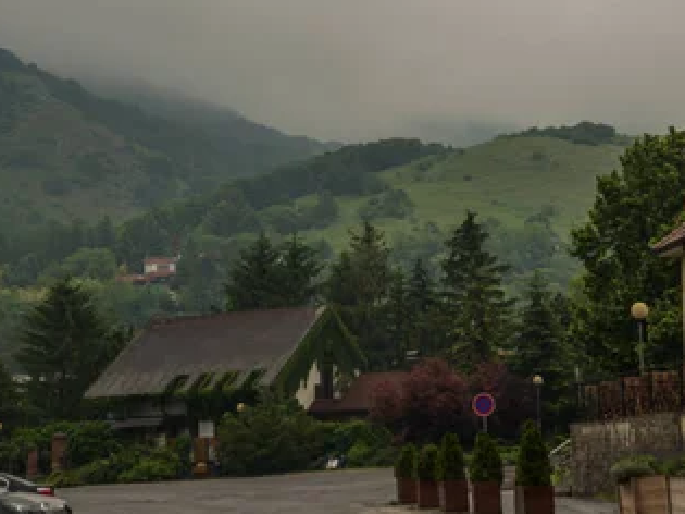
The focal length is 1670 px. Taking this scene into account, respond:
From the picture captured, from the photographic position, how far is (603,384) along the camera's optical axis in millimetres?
40489

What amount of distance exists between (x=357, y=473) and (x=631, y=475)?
165 ft

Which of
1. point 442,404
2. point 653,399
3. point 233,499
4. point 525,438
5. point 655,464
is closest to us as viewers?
point 655,464

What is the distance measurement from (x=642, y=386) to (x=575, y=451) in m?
5.22

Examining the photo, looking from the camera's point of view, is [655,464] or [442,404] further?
[442,404]

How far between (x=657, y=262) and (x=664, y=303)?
1612 mm

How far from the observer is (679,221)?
52231mm

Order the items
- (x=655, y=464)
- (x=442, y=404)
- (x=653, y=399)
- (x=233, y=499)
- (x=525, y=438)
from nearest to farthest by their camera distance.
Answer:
(x=655, y=464), (x=525, y=438), (x=653, y=399), (x=233, y=499), (x=442, y=404)

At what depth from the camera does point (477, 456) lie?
31.8 metres

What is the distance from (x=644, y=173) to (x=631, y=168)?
60 centimetres

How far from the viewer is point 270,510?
143 feet

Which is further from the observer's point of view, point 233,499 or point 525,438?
point 233,499

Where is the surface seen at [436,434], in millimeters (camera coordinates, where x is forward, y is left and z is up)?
(80156, -4475, -8463)

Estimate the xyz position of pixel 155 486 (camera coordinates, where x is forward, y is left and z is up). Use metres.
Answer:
(75.12, 8.26, -10.14)

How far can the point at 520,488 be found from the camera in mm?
28478

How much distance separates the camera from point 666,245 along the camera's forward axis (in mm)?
43952

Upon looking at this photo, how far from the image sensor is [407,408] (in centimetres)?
7930

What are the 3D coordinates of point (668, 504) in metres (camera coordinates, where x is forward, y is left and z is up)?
(20.98, -4.10, -3.11)

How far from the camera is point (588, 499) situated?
39998 mm

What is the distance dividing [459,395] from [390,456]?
172 inches

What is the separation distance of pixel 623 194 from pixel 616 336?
5.05 meters

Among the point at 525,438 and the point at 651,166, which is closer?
the point at 525,438

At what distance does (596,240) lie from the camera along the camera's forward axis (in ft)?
186
